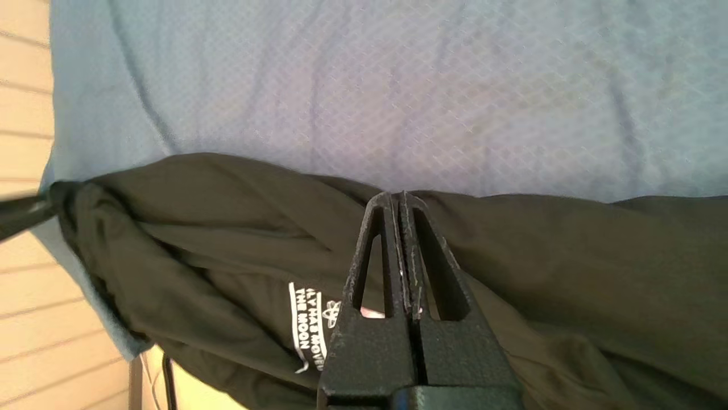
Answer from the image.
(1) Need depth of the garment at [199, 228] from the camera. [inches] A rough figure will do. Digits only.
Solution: 13
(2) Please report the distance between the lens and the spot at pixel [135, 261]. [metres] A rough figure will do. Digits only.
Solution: 0.36
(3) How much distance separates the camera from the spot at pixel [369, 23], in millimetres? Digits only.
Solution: 271
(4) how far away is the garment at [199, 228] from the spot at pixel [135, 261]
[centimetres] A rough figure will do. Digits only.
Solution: 10
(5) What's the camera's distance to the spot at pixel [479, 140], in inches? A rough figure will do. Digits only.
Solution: 9
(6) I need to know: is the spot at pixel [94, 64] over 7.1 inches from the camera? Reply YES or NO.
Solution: YES.
